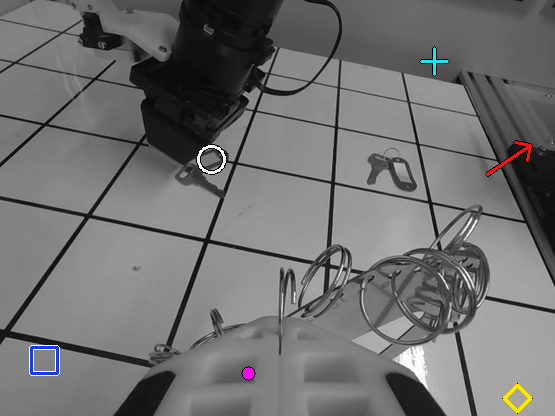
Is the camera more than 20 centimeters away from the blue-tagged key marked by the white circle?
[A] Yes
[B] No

[A] Yes

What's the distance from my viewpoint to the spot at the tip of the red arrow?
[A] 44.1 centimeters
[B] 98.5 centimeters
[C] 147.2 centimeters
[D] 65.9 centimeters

[A] 44.1 centimeters

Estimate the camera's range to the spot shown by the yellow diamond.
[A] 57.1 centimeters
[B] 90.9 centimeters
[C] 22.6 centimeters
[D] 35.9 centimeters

[C] 22.6 centimeters

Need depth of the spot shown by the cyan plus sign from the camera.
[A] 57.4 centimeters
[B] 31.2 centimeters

[A] 57.4 centimeters

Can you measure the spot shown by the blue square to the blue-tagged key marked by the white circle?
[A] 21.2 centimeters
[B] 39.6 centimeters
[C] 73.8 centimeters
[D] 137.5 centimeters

[A] 21.2 centimeters

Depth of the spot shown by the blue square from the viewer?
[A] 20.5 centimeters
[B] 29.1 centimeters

[A] 20.5 centimeters

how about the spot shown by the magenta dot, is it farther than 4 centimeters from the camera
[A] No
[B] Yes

[B] Yes

